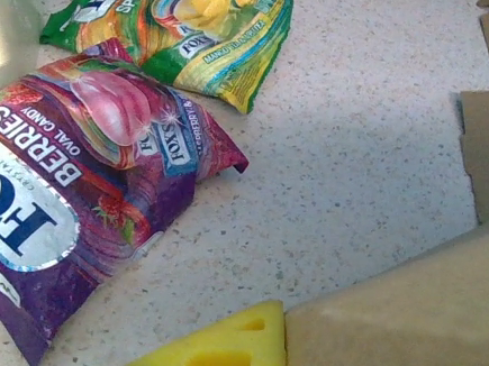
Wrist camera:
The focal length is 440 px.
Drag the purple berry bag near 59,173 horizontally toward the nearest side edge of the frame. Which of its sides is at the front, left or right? left
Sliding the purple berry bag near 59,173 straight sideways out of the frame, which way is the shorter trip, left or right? left
